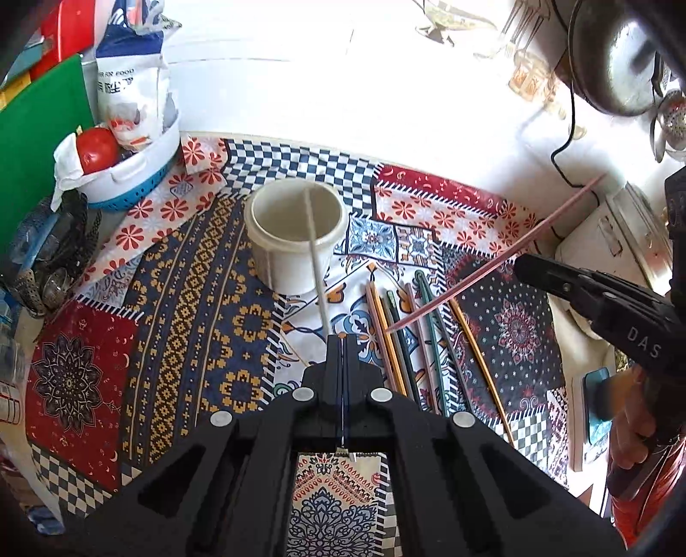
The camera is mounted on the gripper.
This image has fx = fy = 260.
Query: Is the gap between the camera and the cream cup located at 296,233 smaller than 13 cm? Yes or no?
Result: no
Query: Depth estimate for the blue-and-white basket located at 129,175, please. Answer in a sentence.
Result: The distance between the lens and the blue-and-white basket located at 129,175 is 21.1 cm.
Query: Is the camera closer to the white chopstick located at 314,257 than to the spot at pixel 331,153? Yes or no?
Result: yes
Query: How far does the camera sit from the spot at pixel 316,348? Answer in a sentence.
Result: From the viewpoint of this photo, the spot at pixel 316,348 is 26.2 cm away.
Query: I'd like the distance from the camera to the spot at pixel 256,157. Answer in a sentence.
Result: Along the camera's viewing axis, the spot at pixel 256,157 is 37.9 cm out.
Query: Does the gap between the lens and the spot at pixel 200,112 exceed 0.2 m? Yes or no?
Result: yes
